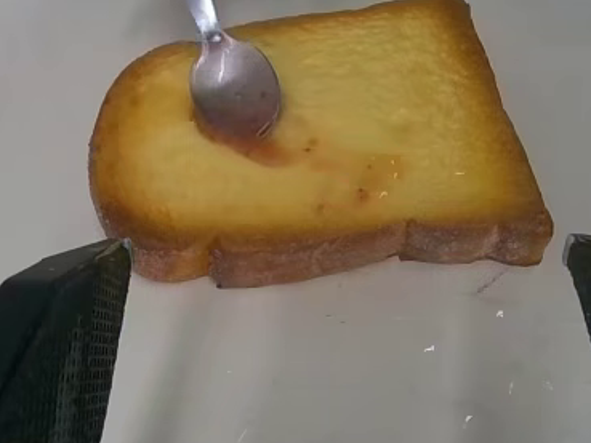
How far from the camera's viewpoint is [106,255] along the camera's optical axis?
92 millimetres

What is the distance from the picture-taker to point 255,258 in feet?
0.596

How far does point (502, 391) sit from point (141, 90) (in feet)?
0.501

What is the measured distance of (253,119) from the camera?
7.93 inches

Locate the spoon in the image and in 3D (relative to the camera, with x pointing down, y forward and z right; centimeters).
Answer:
(217, 56), at (-5.2, 20.0, -2.5)

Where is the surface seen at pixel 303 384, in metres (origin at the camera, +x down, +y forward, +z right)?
(0.045, 0.177, 0.002)

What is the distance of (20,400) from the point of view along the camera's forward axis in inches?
2.51

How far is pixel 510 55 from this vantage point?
244 millimetres

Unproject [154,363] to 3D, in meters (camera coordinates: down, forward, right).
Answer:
(0.041, 0.186, -0.041)

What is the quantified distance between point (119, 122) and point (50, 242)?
0.047 m

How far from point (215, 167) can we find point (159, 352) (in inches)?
2.29

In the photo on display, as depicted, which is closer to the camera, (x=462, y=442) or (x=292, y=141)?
(x=462, y=442)

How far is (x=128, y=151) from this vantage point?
0.207 m

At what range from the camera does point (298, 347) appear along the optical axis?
183 mm

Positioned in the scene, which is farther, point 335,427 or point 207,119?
point 207,119

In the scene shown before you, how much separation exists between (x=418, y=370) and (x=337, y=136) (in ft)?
0.242

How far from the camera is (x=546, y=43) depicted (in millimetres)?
245

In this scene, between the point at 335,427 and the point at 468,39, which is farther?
the point at 468,39
